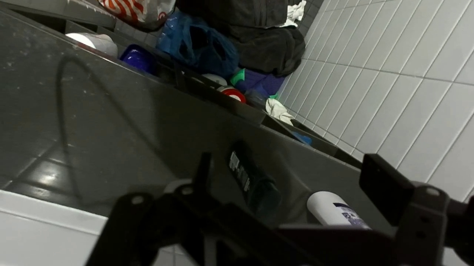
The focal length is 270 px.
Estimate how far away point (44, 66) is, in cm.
31.2
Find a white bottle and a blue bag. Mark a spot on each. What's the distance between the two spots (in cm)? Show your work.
White bottle: pixel (330, 209), depth ≈ 42.3 cm
Blue bag: pixel (216, 59), depth ≈ 103.4 cm
Offset in the image plane ≈ 45.8 cm
Depth offset = 103.4 - 42.3 = 61.1 cm
Total distance = sqrt(offset in the image plane^2 + depth offset^2) = sqrt(45.8^2 + 61.1^2) = 76.4 cm
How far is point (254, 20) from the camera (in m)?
1.191
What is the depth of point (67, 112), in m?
0.333
